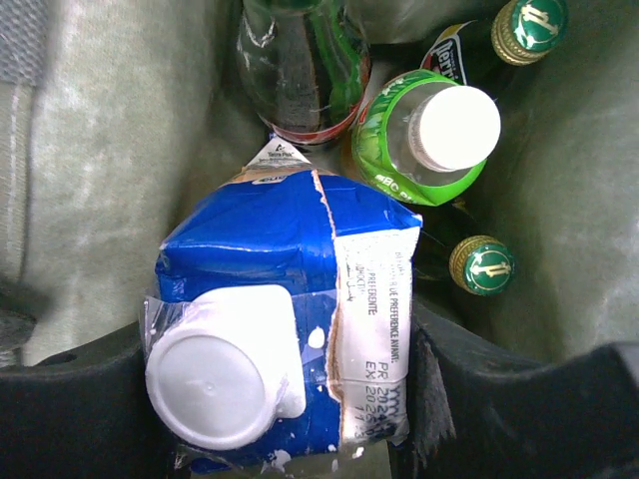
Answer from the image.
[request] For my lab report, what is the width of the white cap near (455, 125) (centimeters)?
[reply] Around 3.2 centimeters.
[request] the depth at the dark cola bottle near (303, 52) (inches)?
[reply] Around 4.9 inches.
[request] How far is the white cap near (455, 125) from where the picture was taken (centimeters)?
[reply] Around 13.9 centimeters.
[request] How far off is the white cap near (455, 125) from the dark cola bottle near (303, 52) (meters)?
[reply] Around 0.059 meters.
